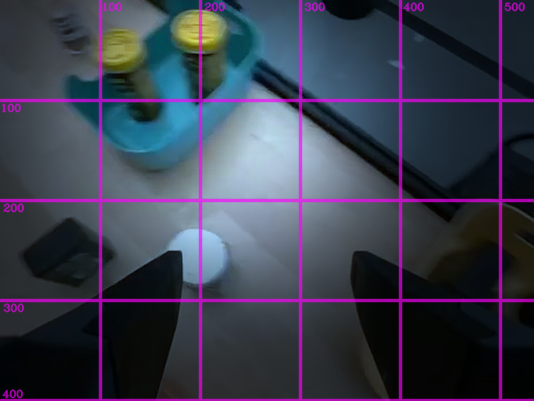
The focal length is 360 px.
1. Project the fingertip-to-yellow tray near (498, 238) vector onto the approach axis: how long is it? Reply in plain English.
The axial distance from the jaws to the yellow tray near (498, 238) is 17.7cm.
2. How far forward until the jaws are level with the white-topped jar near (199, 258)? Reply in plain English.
Depth-wise, along the approach, the white-topped jar near (199, 258) lies in front of the fingers by 15.7cm.
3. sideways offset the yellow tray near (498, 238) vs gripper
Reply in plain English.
The arm's lateral step to align the jaws with the yellow tray near (498, 238) is 21.5cm to the right.
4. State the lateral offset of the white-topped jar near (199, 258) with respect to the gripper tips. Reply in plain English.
With respect to the gripper tips, the lateral displacement of the white-topped jar near (199, 258) is 3.7cm to the left.
